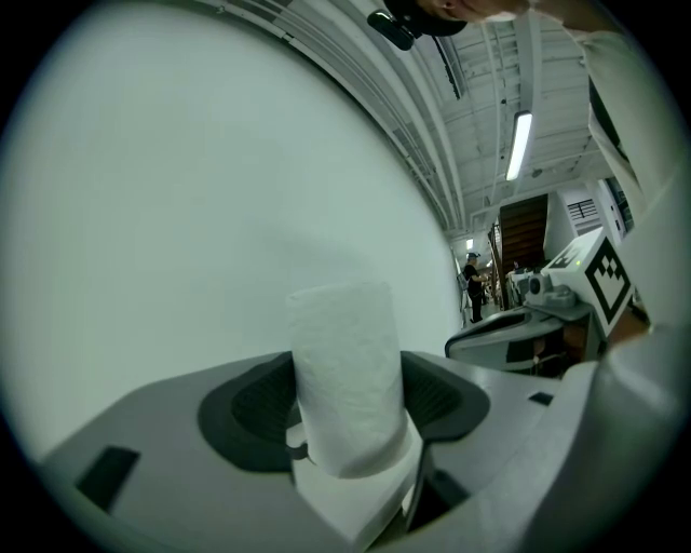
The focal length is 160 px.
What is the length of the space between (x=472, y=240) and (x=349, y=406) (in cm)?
603.0

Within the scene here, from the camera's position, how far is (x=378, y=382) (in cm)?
6.5

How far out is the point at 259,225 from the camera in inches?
9.89

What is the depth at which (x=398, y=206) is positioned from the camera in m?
0.944

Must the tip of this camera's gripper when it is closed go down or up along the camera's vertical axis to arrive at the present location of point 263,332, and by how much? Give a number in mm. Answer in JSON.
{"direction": "down", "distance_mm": 31}

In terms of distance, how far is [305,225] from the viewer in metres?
0.331

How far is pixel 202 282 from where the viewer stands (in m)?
0.170

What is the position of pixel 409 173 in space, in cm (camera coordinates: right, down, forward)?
(71.4, -115.5, 160.1)

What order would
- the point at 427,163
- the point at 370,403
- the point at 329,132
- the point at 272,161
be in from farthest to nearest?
1. the point at 427,163
2. the point at 329,132
3. the point at 272,161
4. the point at 370,403

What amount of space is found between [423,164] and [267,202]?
192.5 cm

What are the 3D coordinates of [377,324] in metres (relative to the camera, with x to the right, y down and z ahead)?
(0.014, 0.022, 0.071)

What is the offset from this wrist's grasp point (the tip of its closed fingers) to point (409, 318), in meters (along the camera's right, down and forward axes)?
(0.271, 0.136, 0.570)

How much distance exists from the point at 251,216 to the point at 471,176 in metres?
3.099

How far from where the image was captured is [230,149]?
0.723 ft

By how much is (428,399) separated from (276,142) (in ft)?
1.635

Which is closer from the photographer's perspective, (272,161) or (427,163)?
(272,161)

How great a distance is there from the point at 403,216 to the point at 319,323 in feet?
3.418

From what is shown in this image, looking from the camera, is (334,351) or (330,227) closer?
(334,351)

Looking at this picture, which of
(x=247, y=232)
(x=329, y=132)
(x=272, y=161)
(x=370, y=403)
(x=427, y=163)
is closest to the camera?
(x=370, y=403)

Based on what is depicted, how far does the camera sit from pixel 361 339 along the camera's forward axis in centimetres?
6.7

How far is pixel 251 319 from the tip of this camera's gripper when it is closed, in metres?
0.176

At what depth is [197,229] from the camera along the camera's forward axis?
0.567ft

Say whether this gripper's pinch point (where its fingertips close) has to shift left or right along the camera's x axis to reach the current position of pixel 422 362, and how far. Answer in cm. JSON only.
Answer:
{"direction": "right", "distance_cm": 3.0}

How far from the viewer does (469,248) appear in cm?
486.2

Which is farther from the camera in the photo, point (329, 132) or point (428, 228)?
point (428, 228)

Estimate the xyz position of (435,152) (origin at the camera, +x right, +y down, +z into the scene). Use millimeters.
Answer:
(855, -1177, 1231)

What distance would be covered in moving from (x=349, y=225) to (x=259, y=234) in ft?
0.902
